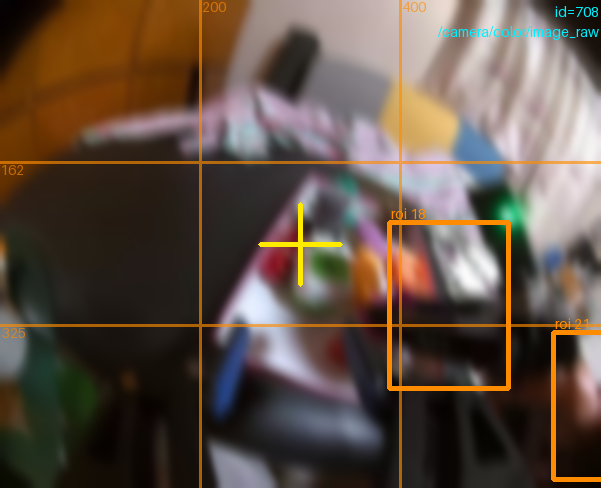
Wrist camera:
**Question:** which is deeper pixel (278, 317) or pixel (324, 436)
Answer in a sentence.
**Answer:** Pixel (278, 317) is the more distant one.

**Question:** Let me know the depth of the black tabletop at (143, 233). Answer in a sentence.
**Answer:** That's 21.6 cm.

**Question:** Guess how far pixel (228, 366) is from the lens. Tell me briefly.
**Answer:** Close to 7.8 cm.

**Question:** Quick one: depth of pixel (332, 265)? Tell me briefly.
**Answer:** Somewhere near 19.9 cm.

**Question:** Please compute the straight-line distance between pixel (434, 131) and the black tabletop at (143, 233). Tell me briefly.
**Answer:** Close to 116.2 cm.

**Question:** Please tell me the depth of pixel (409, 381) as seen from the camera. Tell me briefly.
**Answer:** Somewhere near 6.4 cm.

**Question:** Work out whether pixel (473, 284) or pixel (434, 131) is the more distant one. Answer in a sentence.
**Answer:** It would be pixel (434, 131).

